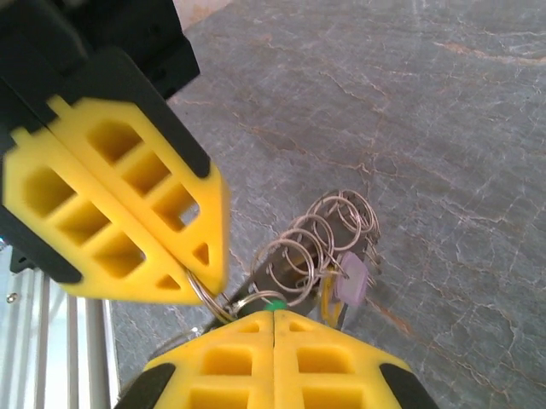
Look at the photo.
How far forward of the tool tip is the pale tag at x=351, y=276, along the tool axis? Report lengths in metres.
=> ~0.035 metres.
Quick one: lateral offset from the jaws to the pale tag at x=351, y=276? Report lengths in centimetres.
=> 2.9 centimetres to the right.
